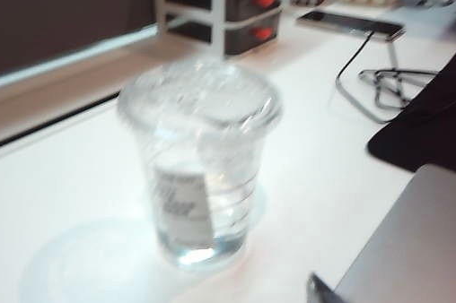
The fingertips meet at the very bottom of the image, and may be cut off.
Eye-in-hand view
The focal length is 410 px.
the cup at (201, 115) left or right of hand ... right
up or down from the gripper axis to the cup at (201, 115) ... down
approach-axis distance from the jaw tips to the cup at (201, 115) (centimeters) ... 13.0
